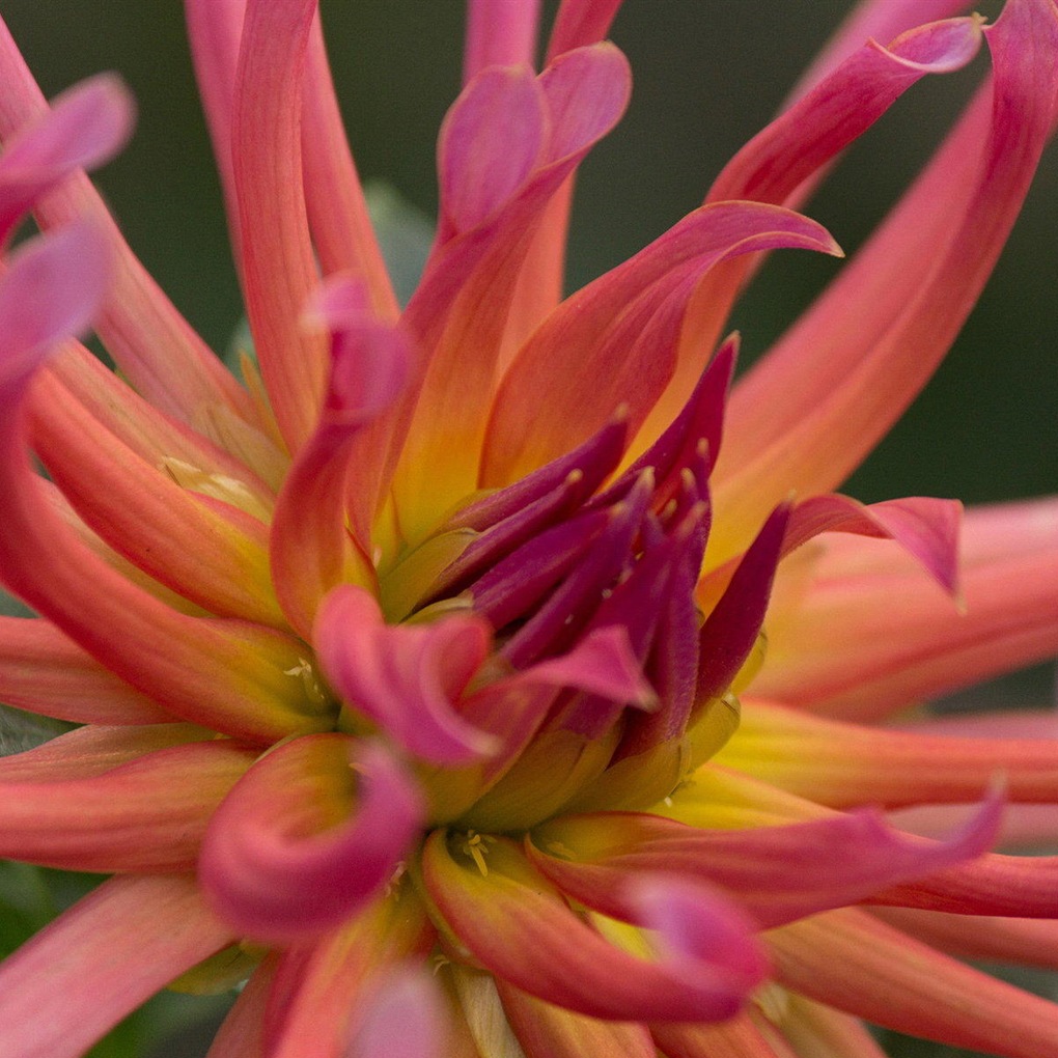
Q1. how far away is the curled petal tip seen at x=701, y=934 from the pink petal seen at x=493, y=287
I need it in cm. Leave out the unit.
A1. 6.3

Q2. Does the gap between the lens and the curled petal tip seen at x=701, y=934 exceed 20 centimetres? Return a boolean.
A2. False

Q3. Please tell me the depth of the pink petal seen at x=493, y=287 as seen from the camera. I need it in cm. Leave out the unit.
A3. 17.6

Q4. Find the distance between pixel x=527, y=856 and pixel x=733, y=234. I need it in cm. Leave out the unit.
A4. 4.9

